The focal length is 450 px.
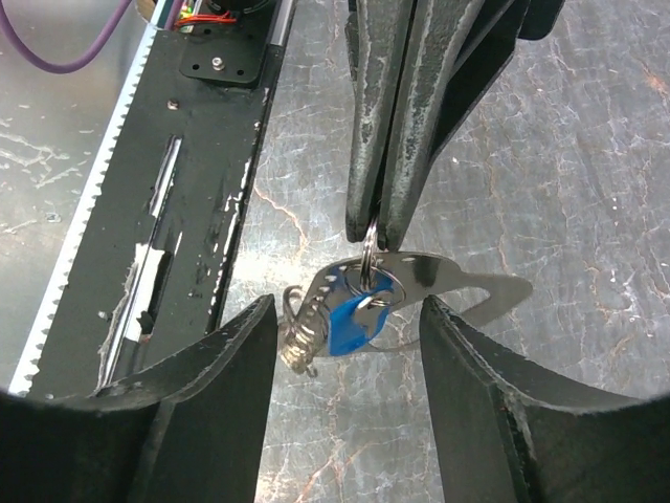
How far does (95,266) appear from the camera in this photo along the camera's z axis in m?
0.35

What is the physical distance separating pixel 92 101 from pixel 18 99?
2.55 inches

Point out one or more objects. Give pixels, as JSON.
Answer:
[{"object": "silver key", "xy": [461, 283]}, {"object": "blue tag", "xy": [351, 327]}, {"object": "thin metal keyring", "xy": [370, 260]}, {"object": "small coiled clip", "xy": [298, 337]}]

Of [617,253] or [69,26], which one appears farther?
[69,26]

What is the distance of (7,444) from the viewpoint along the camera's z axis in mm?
37

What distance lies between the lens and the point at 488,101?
0.39m

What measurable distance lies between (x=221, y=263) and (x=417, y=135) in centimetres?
27.7

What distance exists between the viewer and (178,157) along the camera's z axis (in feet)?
1.23

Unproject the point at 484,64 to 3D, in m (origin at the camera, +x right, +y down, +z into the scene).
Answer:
(0.044, -0.055, 0.130)

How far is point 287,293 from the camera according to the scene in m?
0.29

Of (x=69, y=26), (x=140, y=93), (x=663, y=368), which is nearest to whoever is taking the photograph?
(x=663, y=368)

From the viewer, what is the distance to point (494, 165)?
0.37 metres

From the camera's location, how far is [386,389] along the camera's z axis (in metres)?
0.31

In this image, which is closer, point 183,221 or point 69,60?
point 183,221

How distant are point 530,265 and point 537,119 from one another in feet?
0.43

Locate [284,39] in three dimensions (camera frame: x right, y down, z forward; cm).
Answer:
(-4.6, -19.4, 41.6)

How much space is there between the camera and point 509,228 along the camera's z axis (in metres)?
0.35

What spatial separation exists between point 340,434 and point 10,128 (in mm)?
370
